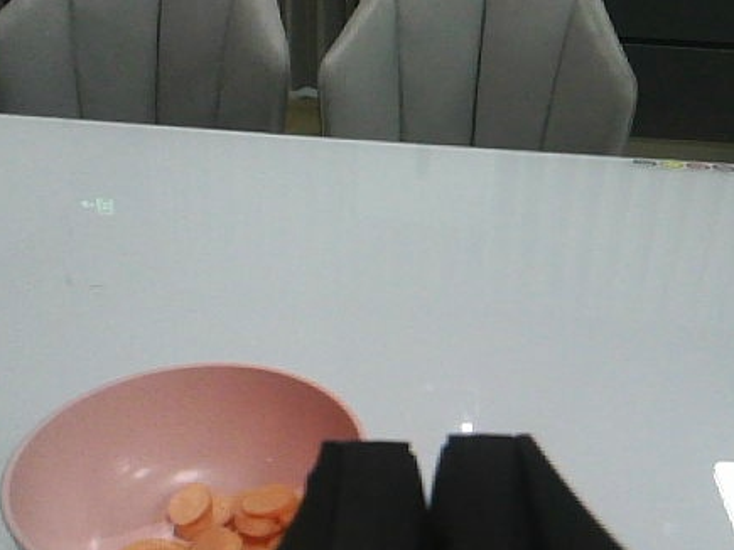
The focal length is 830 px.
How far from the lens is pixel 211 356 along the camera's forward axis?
1.639 feet

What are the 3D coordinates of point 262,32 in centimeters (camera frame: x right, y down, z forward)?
(-16.0, -37.1, 128.8)

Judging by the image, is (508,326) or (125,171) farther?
(125,171)

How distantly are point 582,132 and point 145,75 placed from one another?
722 millimetres

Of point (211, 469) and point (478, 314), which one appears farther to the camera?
point (478, 314)

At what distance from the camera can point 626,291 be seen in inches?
23.48

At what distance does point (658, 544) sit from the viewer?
1.201 feet

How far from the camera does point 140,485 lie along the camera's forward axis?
37.1cm

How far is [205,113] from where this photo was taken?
1390 mm

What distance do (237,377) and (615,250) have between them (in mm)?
386

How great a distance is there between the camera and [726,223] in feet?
2.378

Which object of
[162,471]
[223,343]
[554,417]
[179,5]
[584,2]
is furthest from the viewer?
[179,5]

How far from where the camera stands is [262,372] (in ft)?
1.259

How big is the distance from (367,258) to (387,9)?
75.9 centimetres

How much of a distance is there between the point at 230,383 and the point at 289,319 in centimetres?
16.0

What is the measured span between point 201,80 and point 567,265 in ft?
2.994

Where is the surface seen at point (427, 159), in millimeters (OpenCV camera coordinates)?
(63, -121, 864)

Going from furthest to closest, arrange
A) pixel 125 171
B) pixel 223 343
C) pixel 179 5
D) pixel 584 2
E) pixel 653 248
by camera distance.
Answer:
pixel 179 5
pixel 584 2
pixel 125 171
pixel 653 248
pixel 223 343

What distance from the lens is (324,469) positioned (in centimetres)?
10.5

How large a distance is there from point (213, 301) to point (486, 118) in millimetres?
855

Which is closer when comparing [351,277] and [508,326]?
[508,326]

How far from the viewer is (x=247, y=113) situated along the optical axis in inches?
52.14

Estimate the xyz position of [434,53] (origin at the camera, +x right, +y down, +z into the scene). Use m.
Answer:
(0.106, -0.348, 1.302)
